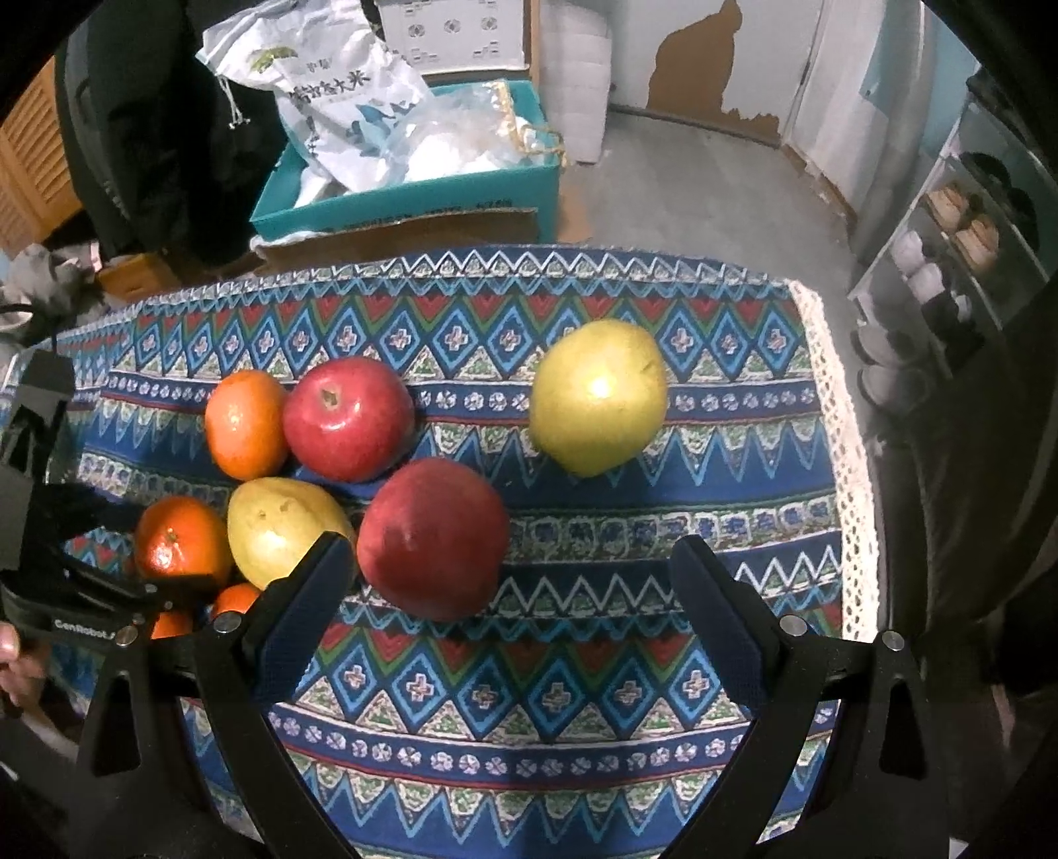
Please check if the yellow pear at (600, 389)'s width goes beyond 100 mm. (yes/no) no
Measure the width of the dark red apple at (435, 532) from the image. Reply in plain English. I'd say 61 mm.
